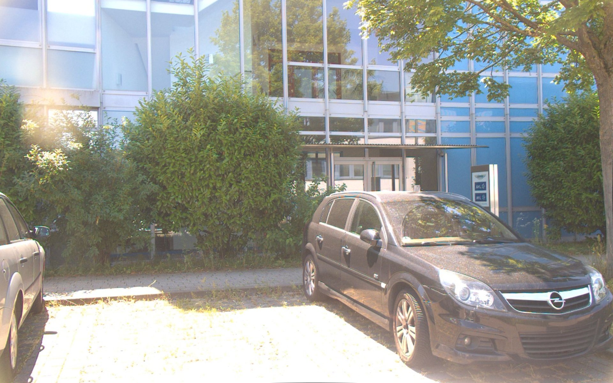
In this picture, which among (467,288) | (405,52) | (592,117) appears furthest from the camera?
(592,117)

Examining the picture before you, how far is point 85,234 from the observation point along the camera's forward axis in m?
8.80

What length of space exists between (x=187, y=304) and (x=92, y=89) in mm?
7899

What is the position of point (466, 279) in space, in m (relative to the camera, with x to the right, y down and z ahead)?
(1.26, 0.71, 4.18)

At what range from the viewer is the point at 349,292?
6112mm

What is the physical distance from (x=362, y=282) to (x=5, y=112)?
6.81 meters

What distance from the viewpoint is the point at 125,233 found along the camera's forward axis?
8876mm

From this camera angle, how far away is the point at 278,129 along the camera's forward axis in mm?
10669

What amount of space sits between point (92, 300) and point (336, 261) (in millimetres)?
3369

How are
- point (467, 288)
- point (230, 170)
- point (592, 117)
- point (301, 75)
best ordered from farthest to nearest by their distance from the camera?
point (301, 75)
point (592, 117)
point (230, 170)
point (467, 288)

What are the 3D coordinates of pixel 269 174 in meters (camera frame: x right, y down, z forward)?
(-0.81, -0.26, 9.93)

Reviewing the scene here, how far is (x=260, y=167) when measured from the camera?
980 centimetres

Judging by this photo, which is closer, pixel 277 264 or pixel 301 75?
pixel 277 264

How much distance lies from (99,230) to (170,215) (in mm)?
1739

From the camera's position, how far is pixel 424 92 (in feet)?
33.1

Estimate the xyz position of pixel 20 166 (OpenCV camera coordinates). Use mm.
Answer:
(-4715, -334, 8352)

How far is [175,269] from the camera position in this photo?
9163mm

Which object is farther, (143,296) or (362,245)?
(143,296)

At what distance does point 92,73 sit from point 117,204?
17.7 feet

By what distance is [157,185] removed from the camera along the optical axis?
365 inches

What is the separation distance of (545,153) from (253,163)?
8422 millimetres

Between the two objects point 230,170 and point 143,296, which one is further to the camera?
point 230,170

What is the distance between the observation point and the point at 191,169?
30.4 feet
